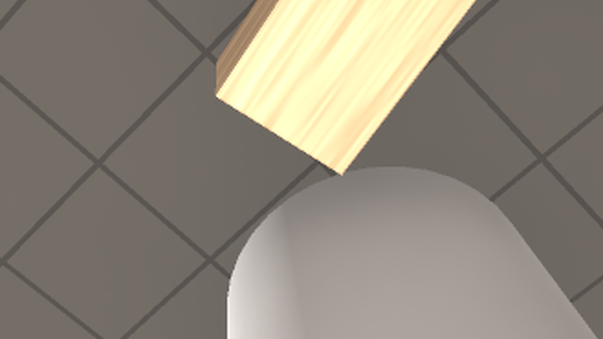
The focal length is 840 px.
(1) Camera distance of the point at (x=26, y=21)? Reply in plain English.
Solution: Measured from the camera, the point at (x=26, y=21) is 8.0 in away.
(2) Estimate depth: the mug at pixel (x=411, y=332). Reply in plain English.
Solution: Looking through the camera, the mug at pixel (x=411, y=332) is about 6.0 in away.
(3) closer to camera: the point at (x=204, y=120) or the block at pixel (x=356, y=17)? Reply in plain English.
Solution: In this photo, of the point at (x=204, y=120) and the block at pixel (x=356, y=17), the one closer to the camera is the block at pixel (x=356, y=17).
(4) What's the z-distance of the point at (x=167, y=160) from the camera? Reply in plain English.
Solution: The point at (x=167, y=160) has a depth from the camera of 8.7 in.
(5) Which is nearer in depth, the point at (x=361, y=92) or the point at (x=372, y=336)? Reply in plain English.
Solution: Of the point at (x=361, y=92) and the point at (x=372, y=336), the camera is closer to the point at (x=372, y=336).
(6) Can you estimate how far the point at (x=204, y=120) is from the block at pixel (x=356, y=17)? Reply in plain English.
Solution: The distance of the block at pixel (x=356, y=17) from the point at (x=204, y=120) is about 2.2 in.
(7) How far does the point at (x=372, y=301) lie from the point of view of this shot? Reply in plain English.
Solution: The scene depth at the point at (x=372, y=301) is 6.5 in.
